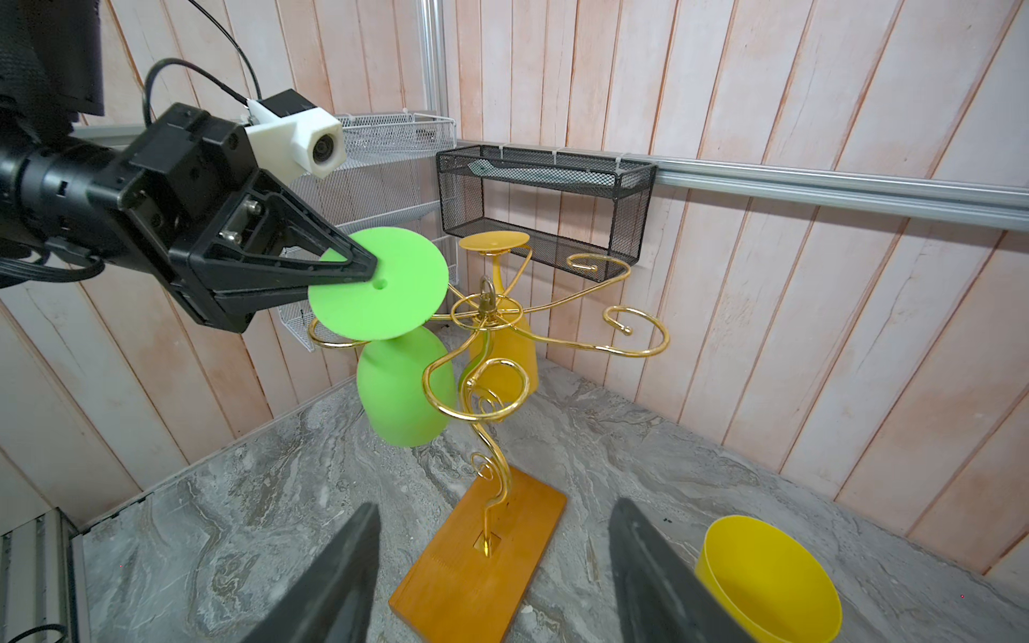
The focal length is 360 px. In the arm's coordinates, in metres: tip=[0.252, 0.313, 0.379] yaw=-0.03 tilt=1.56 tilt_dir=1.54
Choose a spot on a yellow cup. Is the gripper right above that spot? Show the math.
Yellow cup: at (769, 583)
Where the gripper would land: below the image
Error right in the image ≈ 0.223 m
Error up in the image ≈ 0.113 m
Image right, in the arm's axes = (cos(yaw), sin(yaw)) = (cos(-0.03), sin(-0.03)) = (1.000, -0.030)
Image up, in the arm's axes = (-sin(yaw), cos(yaw)) = (0.030, 1.000)
Move = error right × image right + error up × image up = 0.223 × (1.000, -0.030) + 0.113 × (0.030, 1.000) = (0.226, 0.106) m
Goal = tip + move = (0.252, 0.313) + (0.226, 0.106) = (0.478, 0.419) m
Distance to move = √(0.226² + 0.106²) = 0.250 m
Lined up (within 0.02 m)? 0.250 ≥ 0.02, so no
